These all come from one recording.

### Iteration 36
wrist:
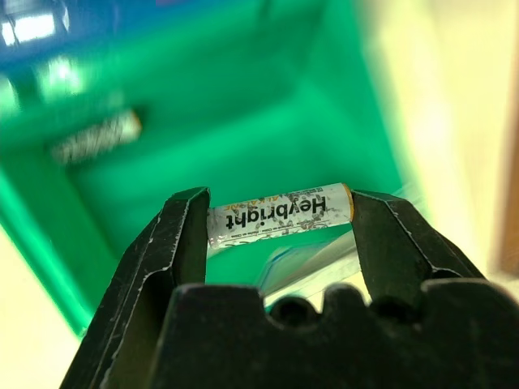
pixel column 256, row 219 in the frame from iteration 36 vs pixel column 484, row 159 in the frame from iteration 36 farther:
pixel column 484, row 159 in the frame from iteration 36

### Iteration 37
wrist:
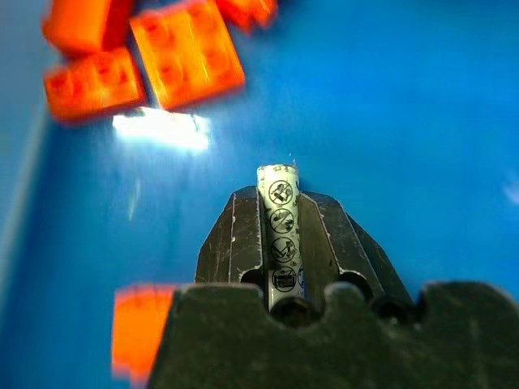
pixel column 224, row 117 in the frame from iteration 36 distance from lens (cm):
17.9
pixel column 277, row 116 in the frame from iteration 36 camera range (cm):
18.4
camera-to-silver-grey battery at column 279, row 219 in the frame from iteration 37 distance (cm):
10.5
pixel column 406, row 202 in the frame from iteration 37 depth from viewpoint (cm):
10.8
